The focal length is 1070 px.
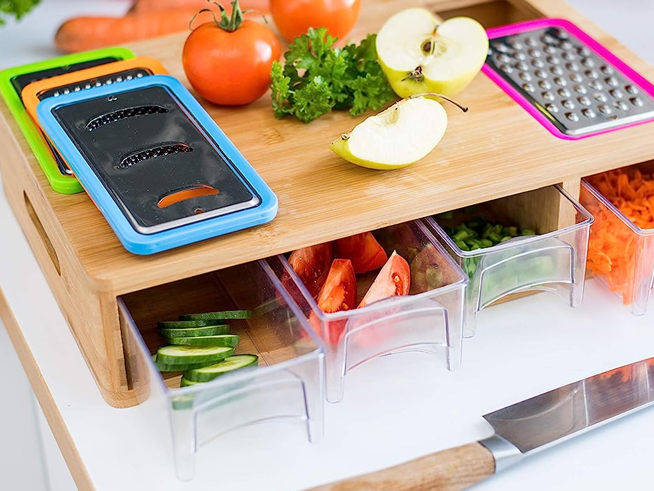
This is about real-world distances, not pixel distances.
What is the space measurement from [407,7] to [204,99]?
0.30m

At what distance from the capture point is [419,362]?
942mm

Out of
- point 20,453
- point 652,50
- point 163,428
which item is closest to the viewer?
point 163,428

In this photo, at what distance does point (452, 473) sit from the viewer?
2.61ft

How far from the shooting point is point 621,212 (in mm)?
951

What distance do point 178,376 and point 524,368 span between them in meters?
0.30

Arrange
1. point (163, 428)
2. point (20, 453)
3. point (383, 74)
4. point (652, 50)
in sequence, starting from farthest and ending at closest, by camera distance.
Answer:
1. point (652, 50)
2. point (20, 453)
3. point (383, 74)
4. point (163, 428)

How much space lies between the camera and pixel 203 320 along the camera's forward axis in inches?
34.9

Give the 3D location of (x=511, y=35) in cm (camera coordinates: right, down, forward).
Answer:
(20, -22, 112)

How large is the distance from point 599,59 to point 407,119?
263 mm

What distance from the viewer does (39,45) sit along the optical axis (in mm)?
1459

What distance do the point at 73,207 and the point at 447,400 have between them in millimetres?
350

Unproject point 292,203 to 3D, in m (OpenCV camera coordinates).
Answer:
(-0.03, -0.04, 0.89)

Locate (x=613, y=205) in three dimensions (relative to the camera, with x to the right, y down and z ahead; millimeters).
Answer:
(267, -38, 988)

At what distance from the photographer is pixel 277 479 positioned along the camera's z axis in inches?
32.8

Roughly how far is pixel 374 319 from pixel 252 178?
0.15 m

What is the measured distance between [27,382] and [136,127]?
14.8 inches

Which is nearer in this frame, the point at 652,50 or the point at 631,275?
the point at 631,275

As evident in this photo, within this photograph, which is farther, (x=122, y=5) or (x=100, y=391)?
(x=122, y=5)

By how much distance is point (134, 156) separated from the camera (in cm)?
91

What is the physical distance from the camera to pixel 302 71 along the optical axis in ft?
3.59

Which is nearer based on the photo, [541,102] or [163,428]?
[163,428]

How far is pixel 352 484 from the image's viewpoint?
78 cm
